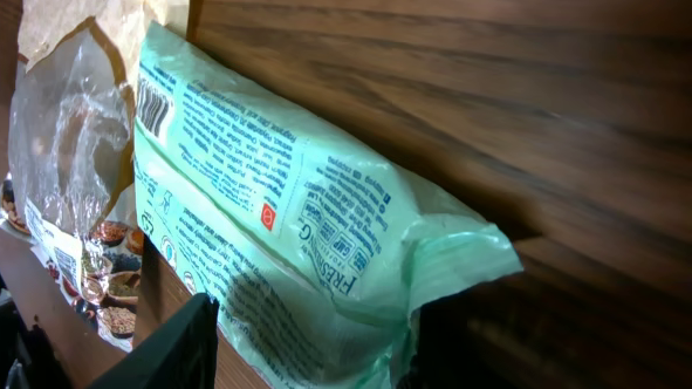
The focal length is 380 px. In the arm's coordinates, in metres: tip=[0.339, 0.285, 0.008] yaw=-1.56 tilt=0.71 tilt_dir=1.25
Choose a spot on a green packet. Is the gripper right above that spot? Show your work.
Green packet: pixel (295, 226)
Going straight down, the gripper lands at: (313, 316)
Offset right in the picture ≈ -0.005 m
Offset up in the picture ≈ 0.023 m
Picture right, in the arm's axes = (cos(yaw), sin(yaw)) = (cos(-1.56), sin(-1.56)) = (0.011, -1.000)
Picture up, in the arm's axes = (-sin(yaw), cos(yaw)) = (1.000, 0.011)
Move = offset right * picture right + offset up * picture up = -0.005 * (0.011, -1.000) + 0.023 * (1.000, 0.011) = (0.023, 0.005) m
New position = tip + move = (0.339, 0.285) + (0.023, 0.005) = (0.362, 0.290) m
Distance to move = sqrt(0.023^2 + 0.005^2) = 0.024 m
Lined up (within 0.02 m)? 0.024 >= 0.02, so no
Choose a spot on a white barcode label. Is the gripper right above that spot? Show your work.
White barcode label: pixel (155, 101)
Going straight down, the gripper lands at: (313, 316)
Offset right in the picture ≈ -0.066 m
Offset up in the picture ≈ 0.052 m
Picture right, in the arm's axes = (cos(yaw), sin(yaw)) = (cos(-1.56), sin(-1.56)) = (0.011, -1.000)
Picture up, in the arm's axes = (-sin(yaw), cos(yaw)) = (1.000, 0.011)
Move = offset right * picture right + offset up * picture up = -0.066 * (0.011, -1.000) + 0.052 * (1.000, 0.011) = (0.051, 0.067) m
New position = tip + move = (0.339, 0.285) + (0.051, 0.067) = (0.390, 0.352) m
Distance to move = sqrt(0.051^2 + 0.067^2) = 0.084 m
Lined up (within 0.02 m)? 0.084 >= 0.02, so no
